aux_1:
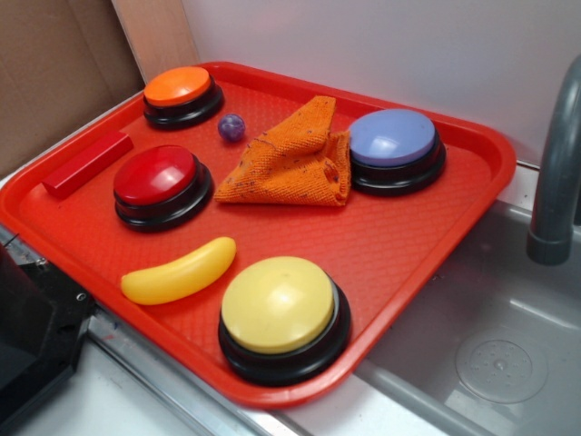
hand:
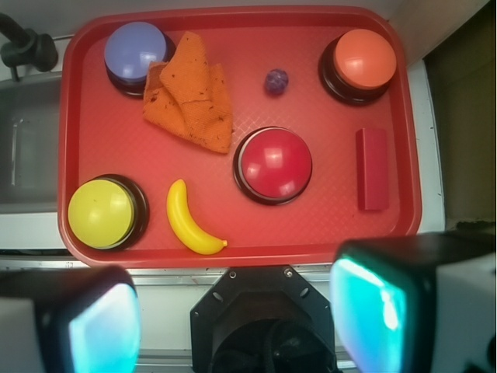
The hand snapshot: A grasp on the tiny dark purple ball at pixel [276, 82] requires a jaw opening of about 24 millimetres.
